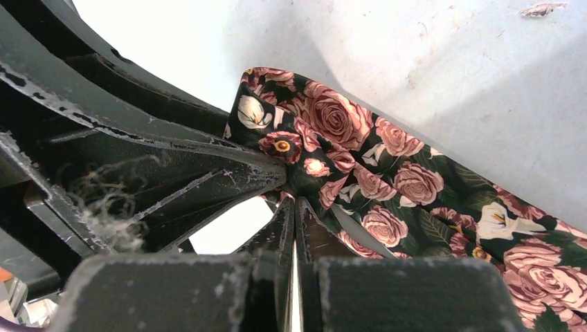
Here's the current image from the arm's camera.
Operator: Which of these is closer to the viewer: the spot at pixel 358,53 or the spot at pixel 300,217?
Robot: The spot at pixel 300,217
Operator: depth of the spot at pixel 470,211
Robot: Roughly 115 millimeters
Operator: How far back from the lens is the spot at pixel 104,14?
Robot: Roughly 249 millimeters
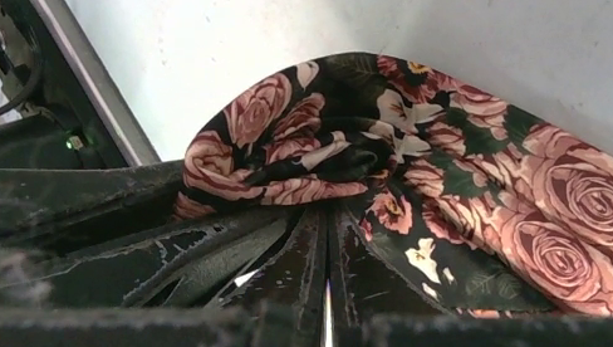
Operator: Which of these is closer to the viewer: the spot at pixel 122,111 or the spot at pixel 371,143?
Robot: The spot at pixel 371,143
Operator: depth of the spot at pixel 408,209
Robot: Roughly 151 millimeters
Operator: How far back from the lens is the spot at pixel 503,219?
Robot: Roughly 137 millimeters
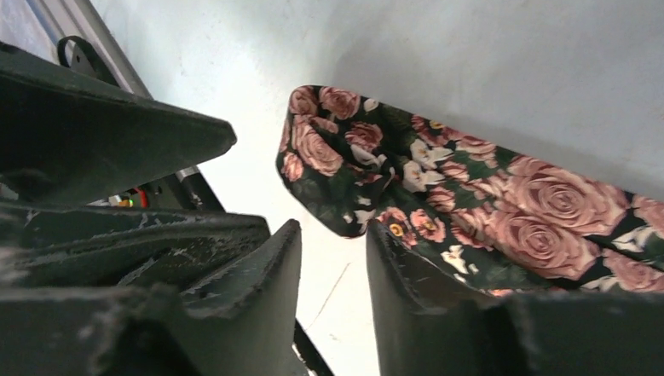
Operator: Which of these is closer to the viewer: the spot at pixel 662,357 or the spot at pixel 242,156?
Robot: The spot at pixel 662,357
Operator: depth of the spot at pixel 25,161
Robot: Roughly 125 millimeters
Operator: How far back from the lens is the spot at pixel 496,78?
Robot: Roughly 140 millimeters
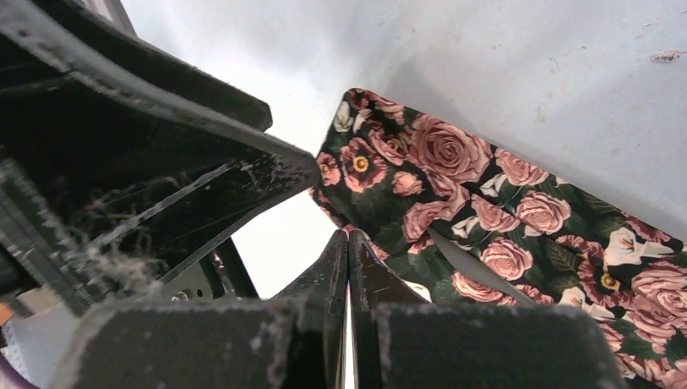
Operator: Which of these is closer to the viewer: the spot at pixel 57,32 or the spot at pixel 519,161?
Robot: The spot at pixel 57,32
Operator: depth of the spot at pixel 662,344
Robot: Roughly 134 millimeters
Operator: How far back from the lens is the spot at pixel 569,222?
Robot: Roughly 148 millimeters
